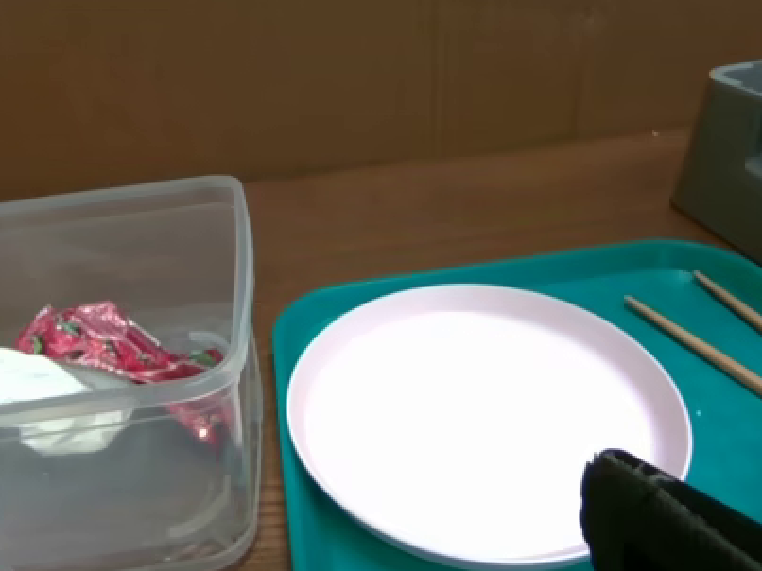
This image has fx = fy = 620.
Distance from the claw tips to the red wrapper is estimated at 0.276 meters.
